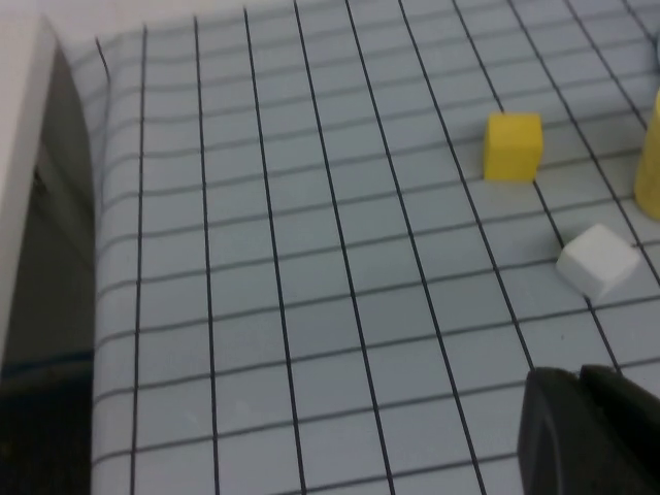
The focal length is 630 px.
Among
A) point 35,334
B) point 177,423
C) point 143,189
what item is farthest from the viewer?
point 35,334

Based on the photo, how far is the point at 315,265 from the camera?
0.481 metres

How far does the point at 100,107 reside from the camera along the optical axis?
2.150ft

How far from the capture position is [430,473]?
38.5 centimetres

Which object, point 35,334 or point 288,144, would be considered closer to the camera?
point 288,144

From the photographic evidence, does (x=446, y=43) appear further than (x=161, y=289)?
Yes

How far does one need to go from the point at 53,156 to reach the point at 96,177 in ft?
0.704

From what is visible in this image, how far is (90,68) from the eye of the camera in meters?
0.679

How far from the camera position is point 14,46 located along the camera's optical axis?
62.0 centimetres

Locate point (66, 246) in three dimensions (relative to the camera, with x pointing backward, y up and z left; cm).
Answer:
(-96.7, 1.3, 40.8)

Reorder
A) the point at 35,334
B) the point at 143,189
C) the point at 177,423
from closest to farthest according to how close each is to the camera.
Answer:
1. the point at 177,423
2. the point at 143,189
3. the point at 35,334

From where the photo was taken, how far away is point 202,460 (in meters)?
0.399

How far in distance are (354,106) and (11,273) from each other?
322 millimetres

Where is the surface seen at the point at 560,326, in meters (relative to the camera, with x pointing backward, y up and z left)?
(-0.435, -0.049, -0.157)

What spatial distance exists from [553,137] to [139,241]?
357 mm

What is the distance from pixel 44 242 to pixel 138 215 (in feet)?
1.642

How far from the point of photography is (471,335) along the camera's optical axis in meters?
0.436

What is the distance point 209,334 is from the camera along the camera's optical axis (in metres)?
0.451

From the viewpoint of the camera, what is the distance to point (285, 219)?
1.672 feet

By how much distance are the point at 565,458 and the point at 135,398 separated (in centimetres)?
38.8

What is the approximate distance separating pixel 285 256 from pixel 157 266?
10.0 cm

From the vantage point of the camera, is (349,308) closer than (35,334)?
Yes

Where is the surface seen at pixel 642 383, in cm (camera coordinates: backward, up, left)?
(-40.8, -8.3, -20.0)
